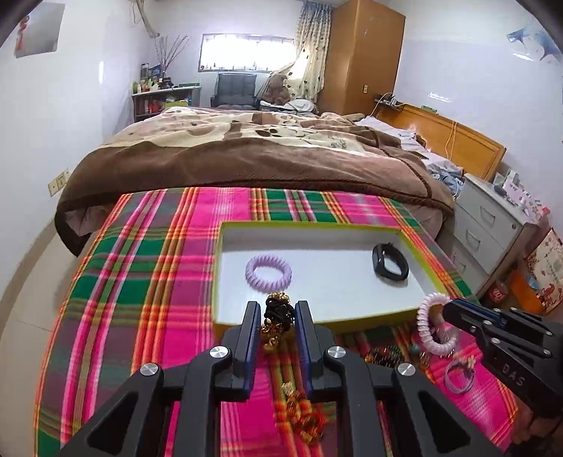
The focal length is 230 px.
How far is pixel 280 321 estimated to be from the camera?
11.9 centimetres

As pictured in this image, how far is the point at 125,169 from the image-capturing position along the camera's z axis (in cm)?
59.8

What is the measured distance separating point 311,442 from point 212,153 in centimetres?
79.7

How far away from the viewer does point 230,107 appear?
83.94 inches

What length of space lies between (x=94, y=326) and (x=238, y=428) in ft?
0.582

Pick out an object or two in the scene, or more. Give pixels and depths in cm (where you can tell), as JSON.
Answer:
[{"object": "plaid cloth", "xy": [139, 285], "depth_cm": 22.4}, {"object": "black-and-gold hair tie", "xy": [277, 315]}, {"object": "yellow tray", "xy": [356, 324], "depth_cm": 20.2}]

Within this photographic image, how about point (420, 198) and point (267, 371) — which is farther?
point (420, 198)

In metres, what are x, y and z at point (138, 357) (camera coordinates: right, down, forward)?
(-0.133, 0.115, 0.157)

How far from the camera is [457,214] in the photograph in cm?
88.9

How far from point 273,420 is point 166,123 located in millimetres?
1177

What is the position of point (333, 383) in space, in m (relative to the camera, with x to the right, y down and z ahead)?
(0.018, 0.051, 0.062)

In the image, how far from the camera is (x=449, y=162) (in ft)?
3.671

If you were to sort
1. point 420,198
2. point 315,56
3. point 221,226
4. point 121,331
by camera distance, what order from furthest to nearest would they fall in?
point 315,56
point 420,198
point 221,226
point 121,331

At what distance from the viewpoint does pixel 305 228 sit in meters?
0.315

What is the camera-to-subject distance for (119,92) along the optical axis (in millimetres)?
1554

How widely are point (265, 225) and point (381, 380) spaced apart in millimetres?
256

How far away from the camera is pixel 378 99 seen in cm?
193.7

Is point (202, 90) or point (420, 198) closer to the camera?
point (420, 198)
